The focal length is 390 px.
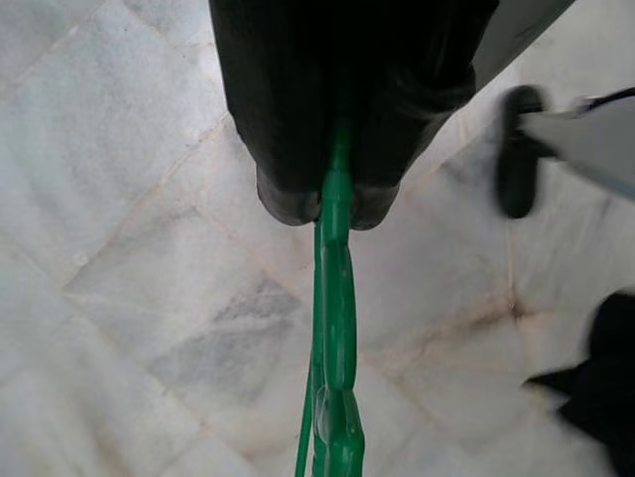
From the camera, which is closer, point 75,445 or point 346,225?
point 346,225

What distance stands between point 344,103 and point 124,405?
0.718 meters

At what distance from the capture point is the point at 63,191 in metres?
0.619

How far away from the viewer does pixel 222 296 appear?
62.6 centimetres

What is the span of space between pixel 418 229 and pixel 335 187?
1.834 ft

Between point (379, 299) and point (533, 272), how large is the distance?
0.242 metres

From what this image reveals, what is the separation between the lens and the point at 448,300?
2.022 feet

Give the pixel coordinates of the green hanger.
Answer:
(336, 299)

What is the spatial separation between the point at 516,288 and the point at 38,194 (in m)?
0.763

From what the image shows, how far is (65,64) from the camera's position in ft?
1.986

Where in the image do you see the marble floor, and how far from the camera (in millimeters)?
(128,269), 625 millimeters

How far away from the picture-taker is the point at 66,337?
0.634 m

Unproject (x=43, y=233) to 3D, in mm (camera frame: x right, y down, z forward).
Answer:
(-433, -22, 624)

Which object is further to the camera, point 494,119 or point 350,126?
point 494,119

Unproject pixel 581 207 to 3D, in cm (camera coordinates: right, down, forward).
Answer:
(40.6, -6.0, 60.1)

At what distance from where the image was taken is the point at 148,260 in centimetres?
62.4

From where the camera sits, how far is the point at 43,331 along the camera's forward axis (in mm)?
634

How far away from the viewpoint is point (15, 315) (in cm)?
63.3
